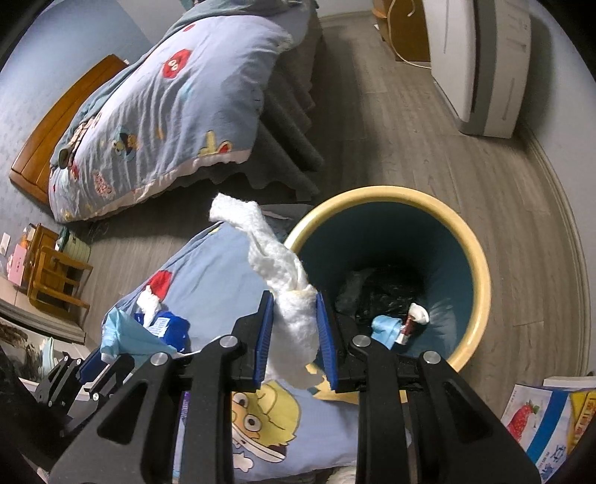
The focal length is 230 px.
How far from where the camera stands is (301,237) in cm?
29.0

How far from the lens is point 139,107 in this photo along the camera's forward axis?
39.2 cm

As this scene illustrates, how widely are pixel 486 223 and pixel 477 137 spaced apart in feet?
1.130

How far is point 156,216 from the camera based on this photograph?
2.986 ft

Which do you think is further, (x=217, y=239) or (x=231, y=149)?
(x=217, y=239)

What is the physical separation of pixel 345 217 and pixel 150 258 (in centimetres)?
83.9

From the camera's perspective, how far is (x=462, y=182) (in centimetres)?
49.2

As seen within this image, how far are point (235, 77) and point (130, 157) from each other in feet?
1.557

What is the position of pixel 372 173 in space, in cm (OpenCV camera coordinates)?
(22.0, -19.9, 60.5)

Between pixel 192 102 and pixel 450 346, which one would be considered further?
pixel 192 102

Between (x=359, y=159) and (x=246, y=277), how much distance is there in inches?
20.18

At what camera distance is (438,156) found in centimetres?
54.8

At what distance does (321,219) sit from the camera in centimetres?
29.4

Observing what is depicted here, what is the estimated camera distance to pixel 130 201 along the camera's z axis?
69.4 cm

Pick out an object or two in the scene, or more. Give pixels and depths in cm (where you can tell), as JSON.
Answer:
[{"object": "blue cartoon-print cushion", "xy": [216, 272], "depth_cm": 34.9}, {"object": "white boxy appliance", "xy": [484, 63]}]

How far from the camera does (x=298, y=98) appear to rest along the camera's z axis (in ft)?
1.810

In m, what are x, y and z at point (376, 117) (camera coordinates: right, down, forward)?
(0.291, -0.454, 0.695)

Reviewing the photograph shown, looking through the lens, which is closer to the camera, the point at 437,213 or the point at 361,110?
the point at 437,213
